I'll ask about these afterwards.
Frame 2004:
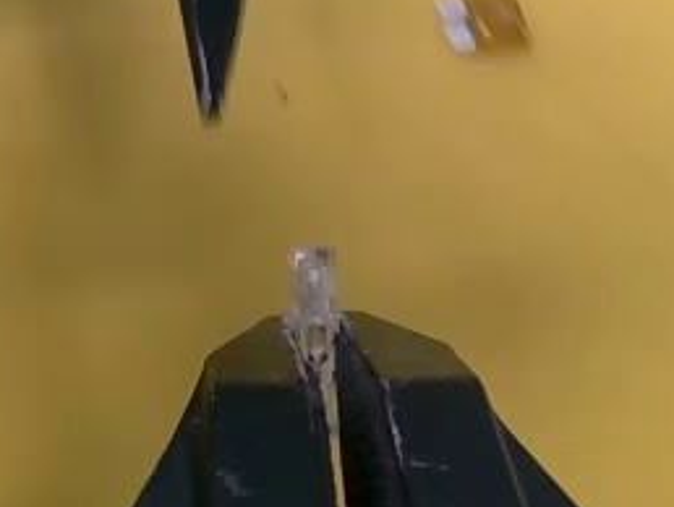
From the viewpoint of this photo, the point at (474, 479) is 71 mm away.
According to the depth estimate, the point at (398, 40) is 251 mm from the camera.
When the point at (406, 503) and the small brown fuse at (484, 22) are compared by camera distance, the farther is the small brown fuse at (484, 22).
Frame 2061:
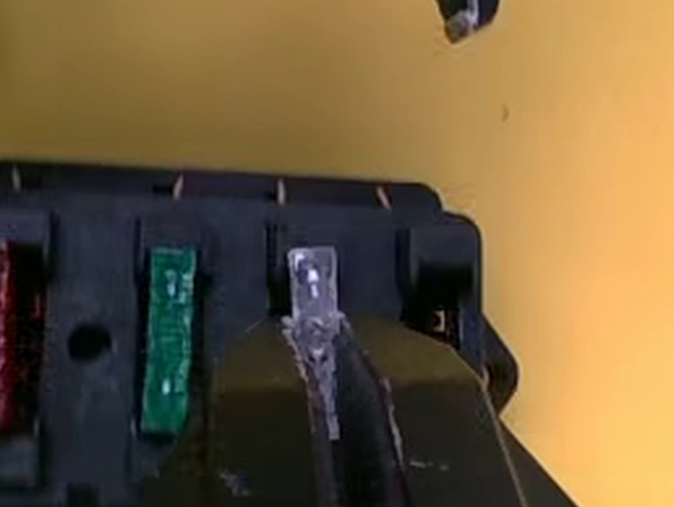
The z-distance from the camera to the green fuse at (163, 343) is 115 mm.
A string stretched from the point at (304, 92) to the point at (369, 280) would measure 34 mm.
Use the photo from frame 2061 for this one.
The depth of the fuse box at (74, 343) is 117 mm.
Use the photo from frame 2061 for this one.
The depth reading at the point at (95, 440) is 114 mm.
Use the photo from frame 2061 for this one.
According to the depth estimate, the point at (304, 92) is 144 mm from the camera.
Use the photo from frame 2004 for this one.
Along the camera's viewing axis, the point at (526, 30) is 257 mm out.
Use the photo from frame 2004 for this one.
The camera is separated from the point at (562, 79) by 250 mm.
